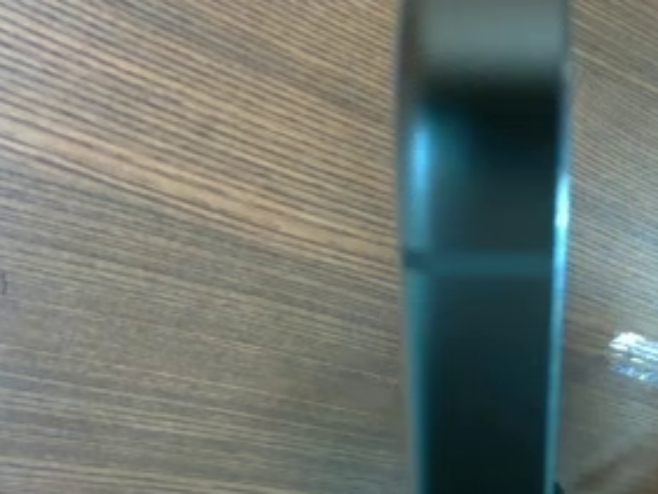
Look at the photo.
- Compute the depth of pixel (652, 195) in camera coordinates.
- 29.0 centimeters
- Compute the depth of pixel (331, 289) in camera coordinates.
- 26.7 centimeters
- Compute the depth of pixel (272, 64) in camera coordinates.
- 24.5 centimeters
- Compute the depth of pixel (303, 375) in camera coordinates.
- 27.2 centimeters
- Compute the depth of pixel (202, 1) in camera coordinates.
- 23.6 centimeters
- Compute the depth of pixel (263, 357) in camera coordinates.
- 26.7 centimeters
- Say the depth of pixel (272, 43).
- 24.4 centimeters
